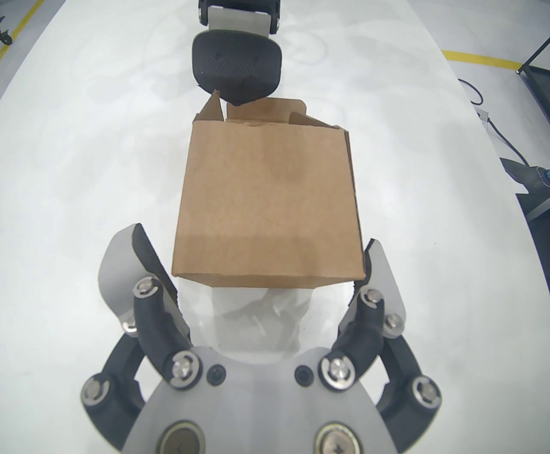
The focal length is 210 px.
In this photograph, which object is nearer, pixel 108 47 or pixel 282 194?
pixel 282 194

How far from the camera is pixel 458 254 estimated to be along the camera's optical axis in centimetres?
17.5

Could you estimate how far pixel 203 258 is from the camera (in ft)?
0.267

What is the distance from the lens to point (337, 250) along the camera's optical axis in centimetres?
8.8

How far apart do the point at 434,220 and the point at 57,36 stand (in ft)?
1.739

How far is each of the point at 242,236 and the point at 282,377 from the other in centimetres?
5.0

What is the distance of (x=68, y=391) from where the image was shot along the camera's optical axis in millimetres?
129

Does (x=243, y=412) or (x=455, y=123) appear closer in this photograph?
(x=243, y=412)

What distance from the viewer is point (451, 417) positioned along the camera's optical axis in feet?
0.434

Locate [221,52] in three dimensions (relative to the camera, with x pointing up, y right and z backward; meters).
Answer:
(0.115, -0.027, -0.127)

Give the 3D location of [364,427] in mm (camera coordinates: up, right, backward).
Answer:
(-48, 25, -46)

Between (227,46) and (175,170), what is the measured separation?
0.346ft

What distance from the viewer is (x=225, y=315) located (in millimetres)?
151

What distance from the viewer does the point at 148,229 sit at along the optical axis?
0.170m

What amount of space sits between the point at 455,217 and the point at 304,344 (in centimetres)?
18.5

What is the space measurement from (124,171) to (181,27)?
228mm

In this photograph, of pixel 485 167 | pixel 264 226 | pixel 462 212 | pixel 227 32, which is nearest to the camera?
pixel 264 226

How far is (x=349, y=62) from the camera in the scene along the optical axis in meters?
0.251

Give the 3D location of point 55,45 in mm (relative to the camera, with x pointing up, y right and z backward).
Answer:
(255, -287, -243)

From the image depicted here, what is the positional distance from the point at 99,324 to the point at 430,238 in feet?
0.918

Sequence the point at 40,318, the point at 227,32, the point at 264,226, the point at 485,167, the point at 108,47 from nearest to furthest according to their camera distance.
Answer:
the point at 264,226 < the point at 227,32 < the point at 40,318 < the point at 485,167 < the point at 108,47

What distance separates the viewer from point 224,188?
0.305ft

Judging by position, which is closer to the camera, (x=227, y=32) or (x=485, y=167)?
(x=227, y=32)
